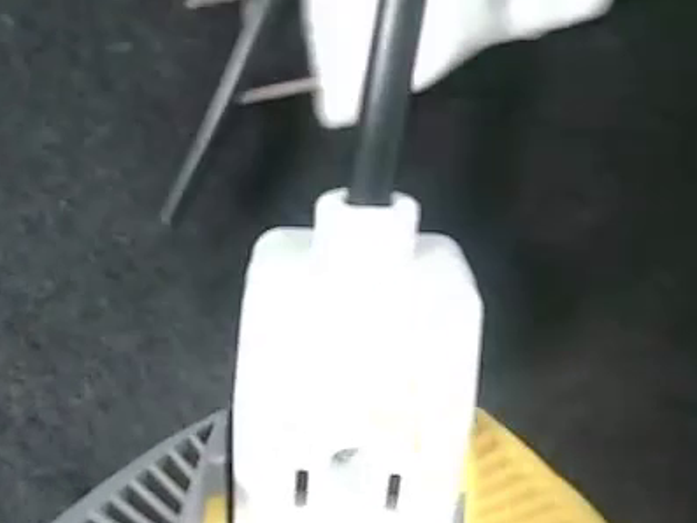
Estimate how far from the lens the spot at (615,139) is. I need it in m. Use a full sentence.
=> The distance from the camera to the spot at (615,139) is 0.120 m.
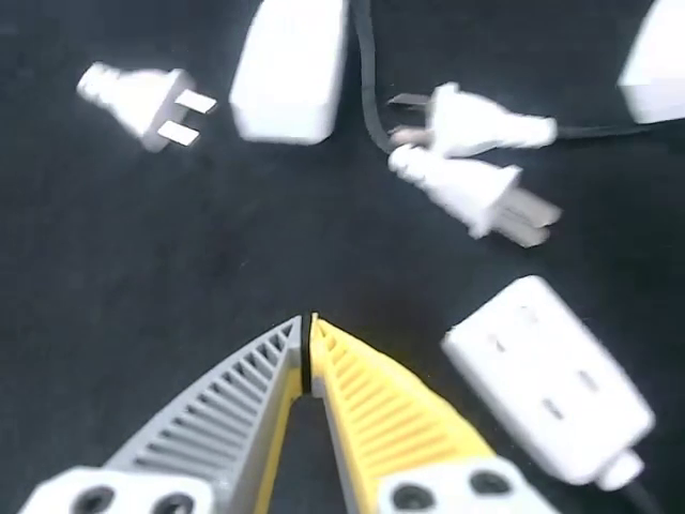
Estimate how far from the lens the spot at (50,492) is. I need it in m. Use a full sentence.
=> The distance from the camera to the spot at (50,492) is 0.069 m.
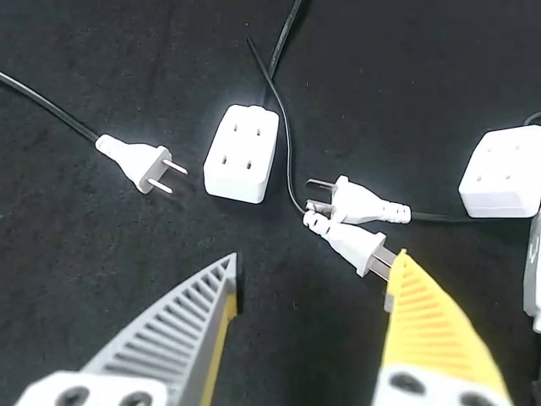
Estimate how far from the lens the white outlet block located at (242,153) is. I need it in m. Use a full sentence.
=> The distance from the camera to the white outlet block located at (242,153) is 0.183 m.
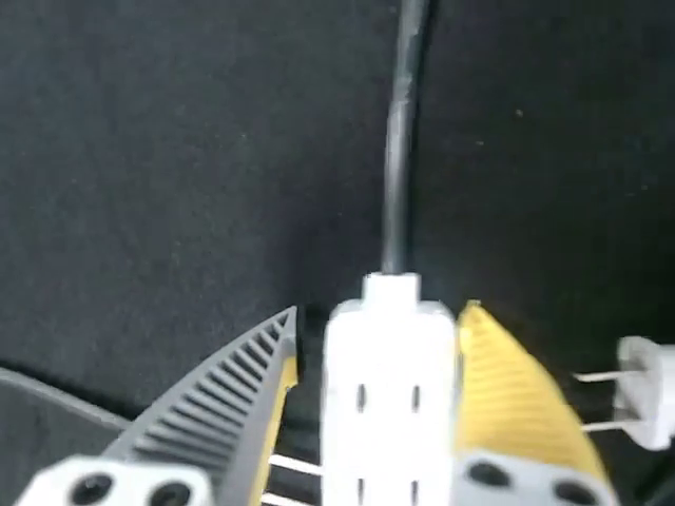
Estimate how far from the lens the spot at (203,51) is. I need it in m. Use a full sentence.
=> The distance from the camera to the spot at (203,51) is 0.101 m.
